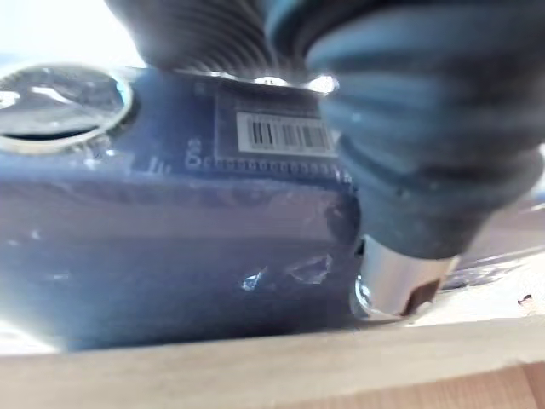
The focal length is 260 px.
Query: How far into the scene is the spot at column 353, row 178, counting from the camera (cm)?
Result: 8.9
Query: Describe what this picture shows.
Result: A blurry close-up shows a dark blue, shiny-wrapped package with a barcode, with dark ribbed parts and a silver metallic tip in front of it and a pale wooden edge below.
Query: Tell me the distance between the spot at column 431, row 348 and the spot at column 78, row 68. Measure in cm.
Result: 16.0
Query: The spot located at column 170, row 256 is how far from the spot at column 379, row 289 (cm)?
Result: 7.9
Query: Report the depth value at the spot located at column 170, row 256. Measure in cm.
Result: 10.0
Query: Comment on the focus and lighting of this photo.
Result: Blurry, with bright, overexposed patches
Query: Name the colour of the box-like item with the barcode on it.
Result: Dark blue
